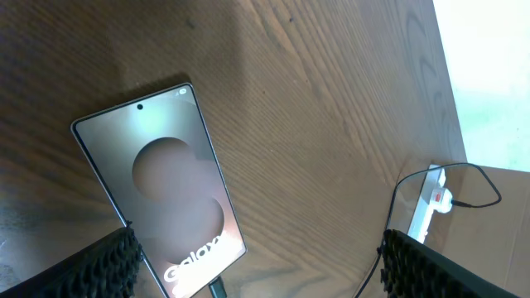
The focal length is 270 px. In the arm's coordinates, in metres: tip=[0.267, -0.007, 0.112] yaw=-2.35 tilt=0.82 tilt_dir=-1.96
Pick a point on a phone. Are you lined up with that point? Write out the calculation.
Phone: at (144, 141)
Going straight down, the gripper lands at: (143, 178)
Offset right in the image ≈ 0.002 m
Offset up in the image ≈ 0.025 m
Image right, in the arm's axes = (cos(yaw), sin(yaw)) = (cos(-2.35), sin(-2.35)) = (-0.703, -0.711)
Image up, in the arm's axes = (-sin(yaw), cos(yaw)) = (0.711, -0.703)
Move = offset right × image right + offset up × image up = 0.002 × (-0.703, -0.711) + 0.025 × (0.711, -0.703) = (0.016, -0.019) m
Target = tip + move = (0.267, -0.007) + (0.016, -0.019) = (0.283, -0.026) m
Length of the move = √(0.016² + (-0.019)²) = 0.025 m
Lined up (within 0.02 m)? 0.025 ≥ 0.02, so no
